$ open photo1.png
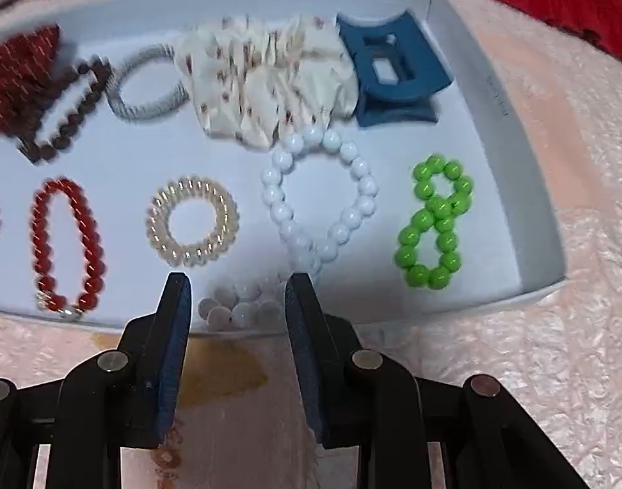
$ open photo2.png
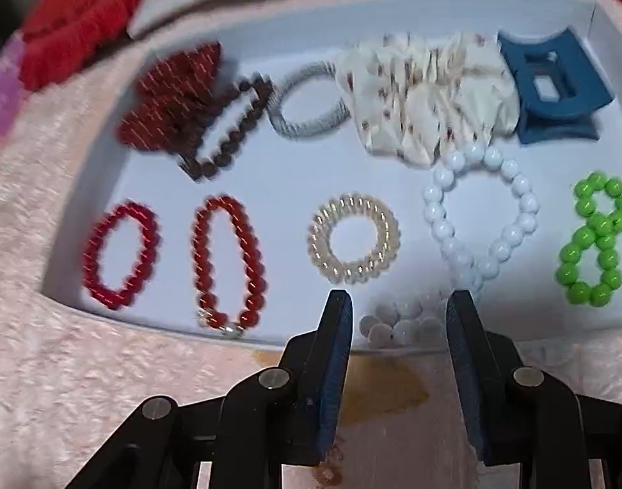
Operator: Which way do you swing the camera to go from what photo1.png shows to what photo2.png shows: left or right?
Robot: left
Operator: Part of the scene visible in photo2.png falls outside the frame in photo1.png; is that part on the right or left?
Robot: left
